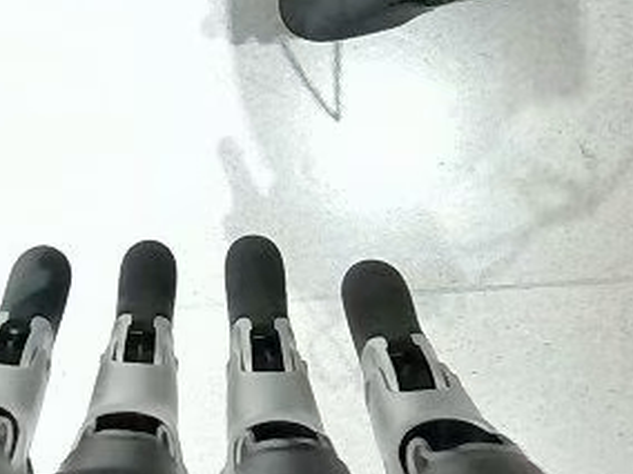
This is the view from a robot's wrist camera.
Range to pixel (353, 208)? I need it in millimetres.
605
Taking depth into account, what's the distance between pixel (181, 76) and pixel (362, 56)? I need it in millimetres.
153
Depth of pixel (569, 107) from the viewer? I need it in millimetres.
592
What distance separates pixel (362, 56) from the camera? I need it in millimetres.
586
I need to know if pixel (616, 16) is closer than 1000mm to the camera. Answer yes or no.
yes
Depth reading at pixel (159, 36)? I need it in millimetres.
576
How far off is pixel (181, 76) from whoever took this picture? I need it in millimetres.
583
